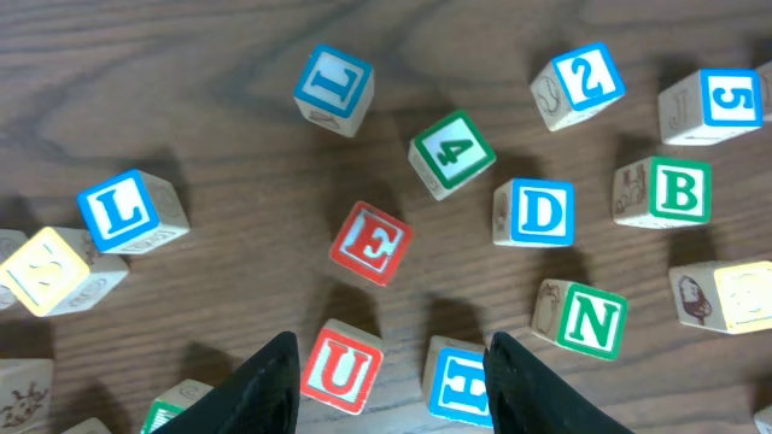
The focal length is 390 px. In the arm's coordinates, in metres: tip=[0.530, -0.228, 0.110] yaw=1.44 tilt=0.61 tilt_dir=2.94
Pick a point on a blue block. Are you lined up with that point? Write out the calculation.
Blue block: pixel (543, 197)
Where the gripper would land, going straight down: (376, 314)
Gap right in the picture ≈ 0.077 m
Gap up in the picture ≈ 0.057 m
Picture right, in the arm's axes = (cos(yaw), sin(yaw)) = (cos(1.44), sin(1.44)) = (0.130, 0.991)
Picture up, in the arm's axes = (-sin(yaw), cos(yaw)) = (-0.991, 0.130)
Move = gap right × picture right + gap up × picture up = 0.077 × (0.130, 0.991) + 0.057 × (-0.991, 0.130) = (-0.046, 0.084) m
Target = tip + move = (0.530, -0.228) + (-0.046, 0.084) = (0.484, -0.144) m
Distance to move = √((-0.046)² + 0.084²) = 0.096 m
Lined up (within 0.02 m)? 0.096 ≥ 0.02, so no
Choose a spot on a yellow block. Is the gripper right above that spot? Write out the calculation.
Yellow block: pixel (44, 270)
Where the gripper would land, going straight down: (376, 314)
Gap right in the picture ≈ -0.148 m
Gap up in the picture ≈ 0.021 m
Picture right, in the arm's axes = (cos(yaw), sin(yaw)) = (cos(1.44), sin(1.44)) = (0.130, 0.991)
Picture up, in the arm's axes = (-sin(yaw), cos(yaw)) = (-0.991, 0.130)
Move = gap right × picture right + gap up × picture up = -0.148 × (0.130, 0.991) + 0.021 × (-0.991, 0.130) = (-0.040, -0.144) m
Target = tip + move = (0.530, -0.228) + (-0.040, -0.144) = (0.490, -0.372) m
Distance to move = √((-0.040)² + (-0.144)²) = 0.149 m
Lined up (within 0.02 m)? 0.149 ≥ 0.02, so no
